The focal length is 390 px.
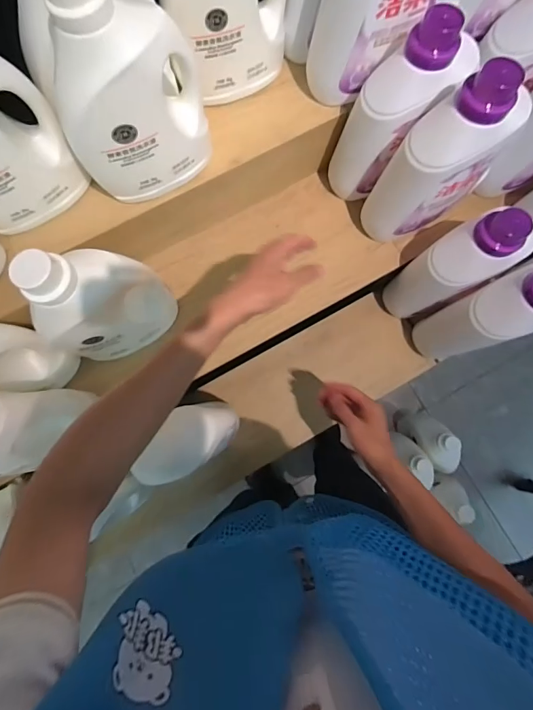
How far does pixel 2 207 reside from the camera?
506 millimetres

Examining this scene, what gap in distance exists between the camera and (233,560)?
37.6 cm

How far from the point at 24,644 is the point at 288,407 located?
611 mm

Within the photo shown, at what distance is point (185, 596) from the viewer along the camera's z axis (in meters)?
0.344

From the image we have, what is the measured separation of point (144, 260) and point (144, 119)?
334 millimetres

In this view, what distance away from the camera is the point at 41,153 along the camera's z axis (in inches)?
18.79

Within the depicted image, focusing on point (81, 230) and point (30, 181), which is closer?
point (30, 181)

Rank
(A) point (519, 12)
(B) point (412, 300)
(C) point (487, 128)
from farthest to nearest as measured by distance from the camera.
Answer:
(B) point (412, 300) → (A) point (519, 12) → (C) point (487, 128)

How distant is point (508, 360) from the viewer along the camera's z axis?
5.579 feet

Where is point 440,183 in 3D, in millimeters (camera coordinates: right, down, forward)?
(259, -261, 553)

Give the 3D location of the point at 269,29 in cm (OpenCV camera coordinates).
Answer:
(0.5, -51.1, 53.2)

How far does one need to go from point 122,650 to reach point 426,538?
0.380 metres

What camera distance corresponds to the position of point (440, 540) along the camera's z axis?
0.507 metres

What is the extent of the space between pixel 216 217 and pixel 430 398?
46.75 inches

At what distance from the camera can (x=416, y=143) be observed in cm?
51.8

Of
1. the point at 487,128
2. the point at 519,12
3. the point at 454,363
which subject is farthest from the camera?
the point at 454,363

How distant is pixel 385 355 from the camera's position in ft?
2.757

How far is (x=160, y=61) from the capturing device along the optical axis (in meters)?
0.384

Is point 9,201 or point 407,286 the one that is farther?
point 407,286

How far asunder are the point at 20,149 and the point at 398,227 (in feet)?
1.969

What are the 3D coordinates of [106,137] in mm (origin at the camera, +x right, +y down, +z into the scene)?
(-199, -274, 435)

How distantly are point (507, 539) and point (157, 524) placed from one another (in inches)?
51.09
